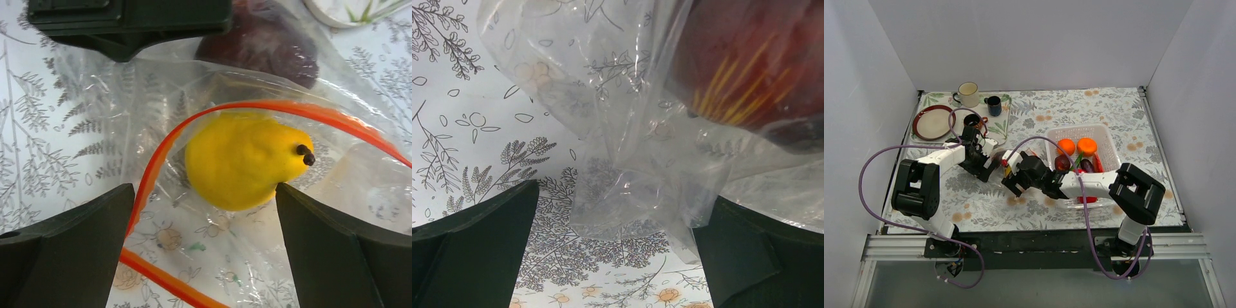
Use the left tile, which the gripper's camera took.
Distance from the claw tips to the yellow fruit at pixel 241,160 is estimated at 3.2 centimeters.
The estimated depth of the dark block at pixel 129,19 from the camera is 11.9 centimeters.
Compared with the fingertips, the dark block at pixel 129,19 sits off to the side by 3.6 centimeters to the left.
